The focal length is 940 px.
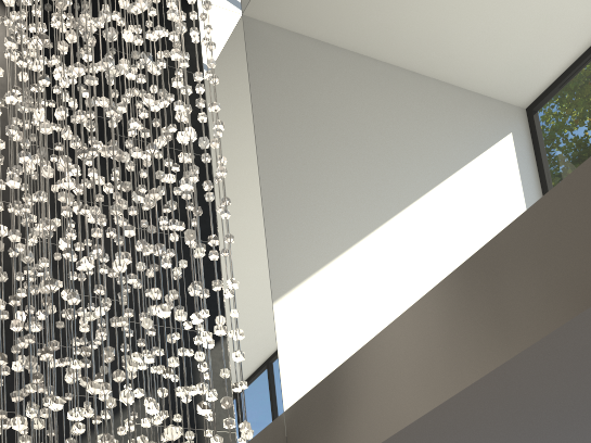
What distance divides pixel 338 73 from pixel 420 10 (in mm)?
623

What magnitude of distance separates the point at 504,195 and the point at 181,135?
3885 millimetres

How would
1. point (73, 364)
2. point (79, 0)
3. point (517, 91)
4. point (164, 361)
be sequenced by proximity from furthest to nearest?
1. point (517, 91)
2. point (79, 0)
3. point (164, 361)
4. point (73, 364)

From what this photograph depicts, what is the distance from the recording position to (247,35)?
6.37 metres

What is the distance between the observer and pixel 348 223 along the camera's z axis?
5971mm

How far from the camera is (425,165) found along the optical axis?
6.58 meters

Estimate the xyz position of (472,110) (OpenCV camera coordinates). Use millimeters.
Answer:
(1250, -744, 7123)

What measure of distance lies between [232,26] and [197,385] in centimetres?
360

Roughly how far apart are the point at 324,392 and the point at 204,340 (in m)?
1.42

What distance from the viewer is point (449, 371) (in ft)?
12.4

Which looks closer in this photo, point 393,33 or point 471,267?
point 471,267

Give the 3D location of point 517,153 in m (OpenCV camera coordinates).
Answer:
(1.60, -0.46, 7.14)

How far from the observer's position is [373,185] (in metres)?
6.25

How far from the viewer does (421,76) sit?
23.0 ft

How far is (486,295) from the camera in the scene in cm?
369

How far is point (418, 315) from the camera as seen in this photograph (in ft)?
13.4

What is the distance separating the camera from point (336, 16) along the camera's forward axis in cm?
653

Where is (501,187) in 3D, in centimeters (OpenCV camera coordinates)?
(144, -22, 686)

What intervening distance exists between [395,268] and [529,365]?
8.03ft

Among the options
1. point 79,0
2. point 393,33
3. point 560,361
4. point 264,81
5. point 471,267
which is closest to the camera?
point 560,361

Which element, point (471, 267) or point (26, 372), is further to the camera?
point (26, 372)

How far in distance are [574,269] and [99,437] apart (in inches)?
72.0

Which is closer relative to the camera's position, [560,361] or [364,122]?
[560,361]
